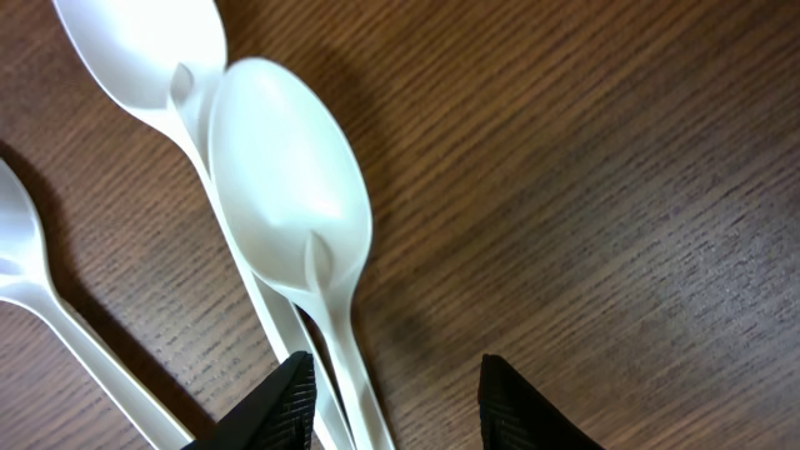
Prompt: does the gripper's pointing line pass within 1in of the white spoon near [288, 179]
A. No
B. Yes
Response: A.

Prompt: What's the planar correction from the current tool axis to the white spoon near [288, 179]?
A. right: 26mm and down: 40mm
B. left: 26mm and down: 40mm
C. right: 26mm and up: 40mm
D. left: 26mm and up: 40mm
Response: D.

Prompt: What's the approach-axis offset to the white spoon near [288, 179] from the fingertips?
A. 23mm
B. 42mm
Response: A.

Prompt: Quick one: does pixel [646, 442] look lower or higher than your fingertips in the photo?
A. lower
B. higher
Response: A.

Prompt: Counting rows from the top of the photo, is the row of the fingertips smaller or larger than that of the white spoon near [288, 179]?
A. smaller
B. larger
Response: B.

